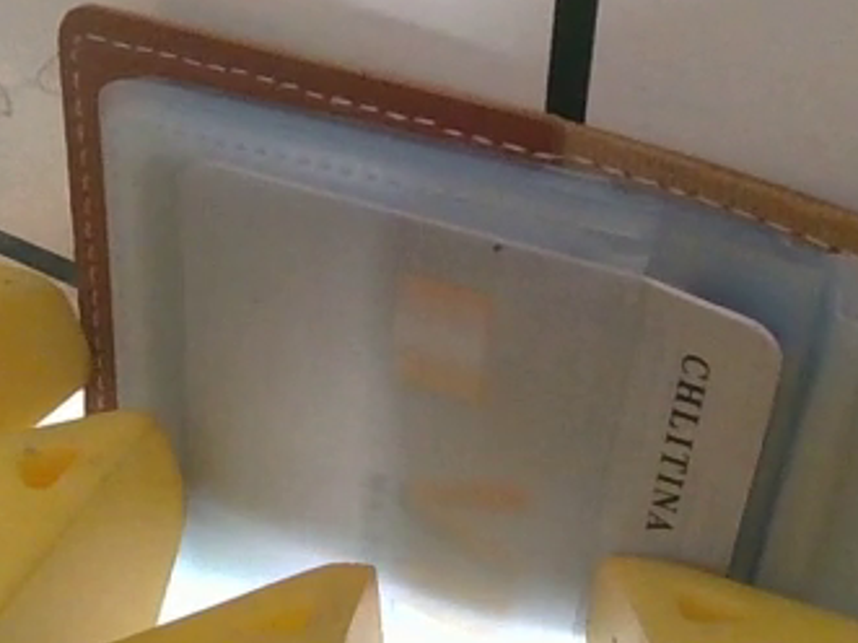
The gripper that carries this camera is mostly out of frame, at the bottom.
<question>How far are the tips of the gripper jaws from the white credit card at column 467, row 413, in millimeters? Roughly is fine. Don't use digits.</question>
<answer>Twenty millimetres</answer>
